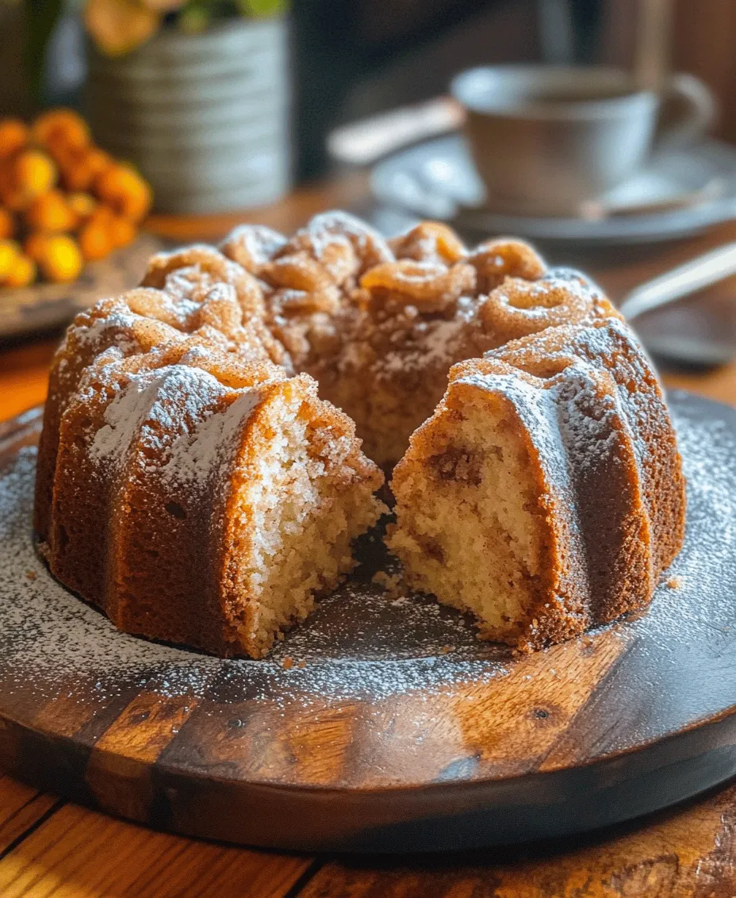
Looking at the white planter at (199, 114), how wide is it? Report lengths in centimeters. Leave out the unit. 11.2
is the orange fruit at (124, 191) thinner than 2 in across yes
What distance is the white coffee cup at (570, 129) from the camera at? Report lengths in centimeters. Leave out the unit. 87.6
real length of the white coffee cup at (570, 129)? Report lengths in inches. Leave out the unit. 5.1
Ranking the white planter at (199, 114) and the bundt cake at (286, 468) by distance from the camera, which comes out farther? white planter
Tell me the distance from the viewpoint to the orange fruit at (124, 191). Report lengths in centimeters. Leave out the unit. 85.5
